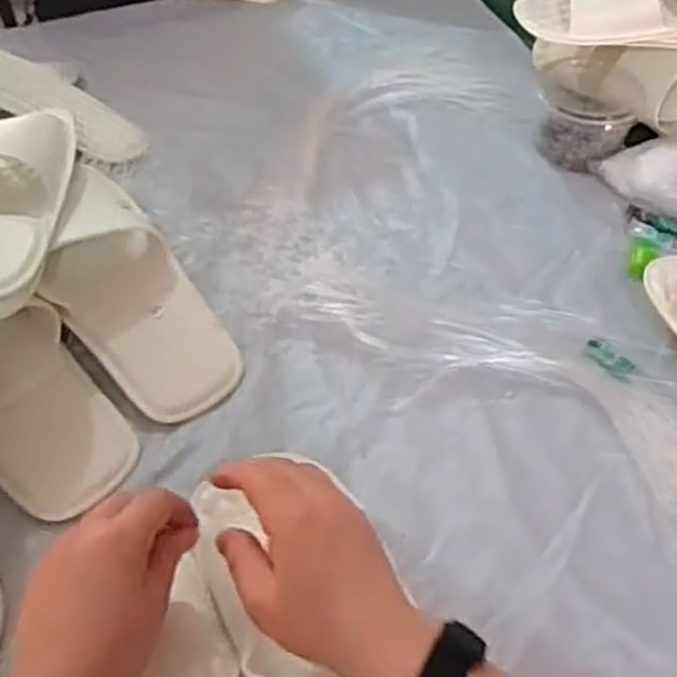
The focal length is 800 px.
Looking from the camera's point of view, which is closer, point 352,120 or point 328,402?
point 328,402

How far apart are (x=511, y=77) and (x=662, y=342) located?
0.404m

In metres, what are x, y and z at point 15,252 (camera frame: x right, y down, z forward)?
(-0.235, -0.066, 0.612)

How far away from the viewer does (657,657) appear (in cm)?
51.8

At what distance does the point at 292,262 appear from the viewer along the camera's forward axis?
68.3 cm

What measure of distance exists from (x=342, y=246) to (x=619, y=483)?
1.006ft

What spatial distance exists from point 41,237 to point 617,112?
54.8 cm

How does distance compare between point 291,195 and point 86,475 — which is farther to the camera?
point 291,195

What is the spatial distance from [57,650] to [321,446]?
248mm

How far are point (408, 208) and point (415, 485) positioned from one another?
0.291 metres

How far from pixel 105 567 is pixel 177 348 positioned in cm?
25.0

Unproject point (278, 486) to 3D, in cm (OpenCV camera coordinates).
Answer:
(-3.1, 7.8, 44.8)

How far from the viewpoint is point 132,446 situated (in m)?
0.625

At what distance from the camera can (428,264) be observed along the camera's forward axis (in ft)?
2.379

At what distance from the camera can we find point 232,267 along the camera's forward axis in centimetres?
73.8

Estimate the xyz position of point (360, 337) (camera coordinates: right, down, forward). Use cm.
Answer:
(2.0, -0.2, 68.0)

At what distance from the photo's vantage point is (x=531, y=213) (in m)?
0.761

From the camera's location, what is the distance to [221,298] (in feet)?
2.369

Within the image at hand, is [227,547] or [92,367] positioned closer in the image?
[227,547]

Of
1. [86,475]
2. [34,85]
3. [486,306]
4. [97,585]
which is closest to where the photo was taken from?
[97,585]

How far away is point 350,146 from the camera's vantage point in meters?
0.812

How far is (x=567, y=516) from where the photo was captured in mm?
576

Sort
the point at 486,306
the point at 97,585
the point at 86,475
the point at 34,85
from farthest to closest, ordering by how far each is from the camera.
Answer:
1. the point at 34,85
2. the point at 486,306
3. the point at 86,475
4. the point at 97,585
